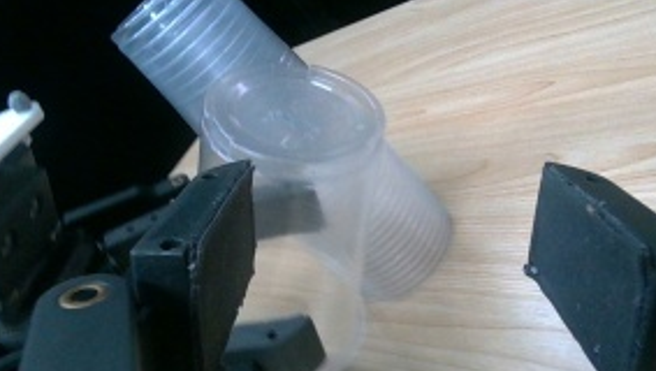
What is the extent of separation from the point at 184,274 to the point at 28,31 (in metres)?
1.17

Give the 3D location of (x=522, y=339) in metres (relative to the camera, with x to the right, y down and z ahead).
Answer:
(0.082, 0.065, 0.211)

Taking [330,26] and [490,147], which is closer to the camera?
[490,147]

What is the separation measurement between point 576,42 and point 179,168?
0.51 m

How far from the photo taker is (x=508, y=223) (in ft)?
0.84

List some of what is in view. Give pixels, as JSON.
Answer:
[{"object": "held cup", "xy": [300, 188]}]

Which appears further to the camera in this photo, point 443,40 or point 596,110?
point 443,40

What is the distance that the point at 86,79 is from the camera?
1.09 m

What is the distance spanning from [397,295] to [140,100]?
1.04 meters

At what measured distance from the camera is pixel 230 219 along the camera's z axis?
3.40 inches

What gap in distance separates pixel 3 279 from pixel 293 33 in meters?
1.51

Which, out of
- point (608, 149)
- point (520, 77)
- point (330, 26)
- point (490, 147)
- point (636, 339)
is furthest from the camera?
point (330, 26)

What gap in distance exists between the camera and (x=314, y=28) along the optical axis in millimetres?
1560

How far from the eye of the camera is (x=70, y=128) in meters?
1.07

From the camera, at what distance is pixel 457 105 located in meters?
0.35

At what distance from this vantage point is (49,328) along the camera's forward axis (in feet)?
0.20

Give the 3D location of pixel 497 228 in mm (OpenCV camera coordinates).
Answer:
(88, 22, 259)

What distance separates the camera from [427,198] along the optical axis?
266mm
